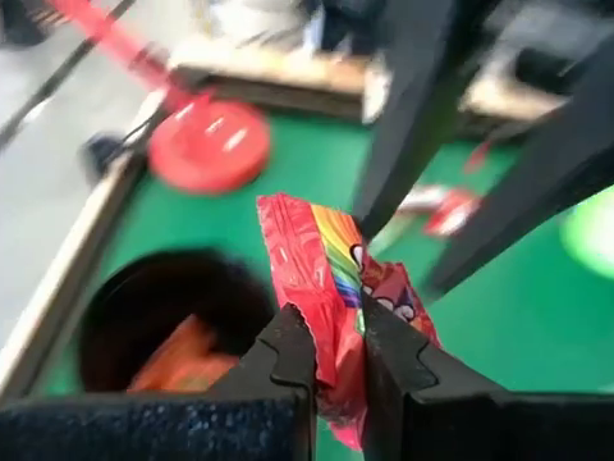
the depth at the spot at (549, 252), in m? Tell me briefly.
The camera is separated from the spot at (549, 252) by 0.501 m.
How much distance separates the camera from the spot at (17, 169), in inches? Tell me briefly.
The spot at (17, 169) sits 62.7 in from the camera.
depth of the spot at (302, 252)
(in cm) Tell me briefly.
The spot at (302, 252) sits 10.7 cm from the camera.
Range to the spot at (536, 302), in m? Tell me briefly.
Looking through the camera, the spot at (536, 302) is about 0.457 m away.
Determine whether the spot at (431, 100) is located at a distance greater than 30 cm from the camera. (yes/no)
no
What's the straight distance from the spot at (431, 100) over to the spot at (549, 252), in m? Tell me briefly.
The spot at (549, 252) lies at a distance from the spot at (431, 100) of about 0.462 m.
